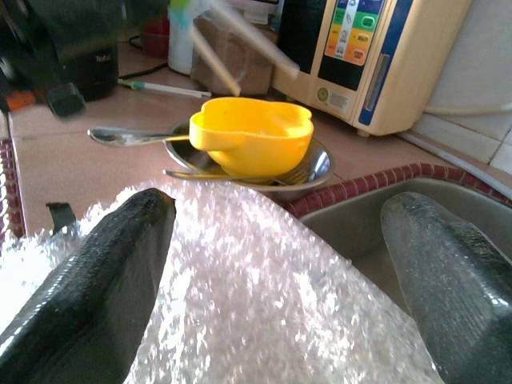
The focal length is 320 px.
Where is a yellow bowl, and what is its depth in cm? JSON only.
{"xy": [254, 138], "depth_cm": 26.0}
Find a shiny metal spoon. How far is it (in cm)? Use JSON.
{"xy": [114, 136], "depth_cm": 26.2}
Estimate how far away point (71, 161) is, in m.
0.297
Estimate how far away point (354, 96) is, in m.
0.431
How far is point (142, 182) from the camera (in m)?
0.281
